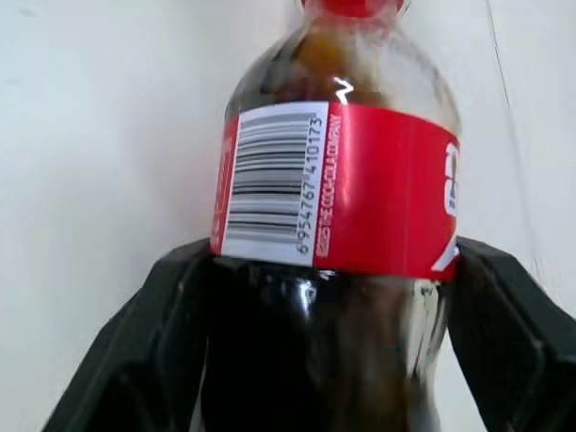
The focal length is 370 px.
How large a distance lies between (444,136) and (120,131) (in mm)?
86

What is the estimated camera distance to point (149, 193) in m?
0.11

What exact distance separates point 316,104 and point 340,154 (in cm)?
1.1

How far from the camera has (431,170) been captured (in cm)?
7.2

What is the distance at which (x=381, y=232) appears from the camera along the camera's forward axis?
0.219ft

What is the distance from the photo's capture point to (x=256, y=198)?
0.231ft

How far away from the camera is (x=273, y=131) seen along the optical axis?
0.07m

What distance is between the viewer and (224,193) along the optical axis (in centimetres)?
7.5

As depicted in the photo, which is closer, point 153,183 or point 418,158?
point 418,158

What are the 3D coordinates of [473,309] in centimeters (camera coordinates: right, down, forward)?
(3.7, 1.9, 7.4)

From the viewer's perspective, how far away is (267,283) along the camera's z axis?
0.222 feet

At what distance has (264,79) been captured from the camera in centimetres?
7.4

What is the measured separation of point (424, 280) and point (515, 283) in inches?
0.60

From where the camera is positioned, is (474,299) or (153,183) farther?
(153,183)

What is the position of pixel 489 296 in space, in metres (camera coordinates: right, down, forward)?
(0.037, 0.015, 0.068)

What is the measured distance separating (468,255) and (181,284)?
0.06 metres

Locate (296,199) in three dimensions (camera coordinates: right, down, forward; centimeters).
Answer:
(0.2, -0.3, 6.7)

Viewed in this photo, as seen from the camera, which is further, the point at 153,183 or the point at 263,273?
the point at 153,183

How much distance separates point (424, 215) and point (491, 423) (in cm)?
4.1

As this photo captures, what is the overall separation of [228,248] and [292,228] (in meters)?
0.01

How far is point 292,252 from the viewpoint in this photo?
0.07m
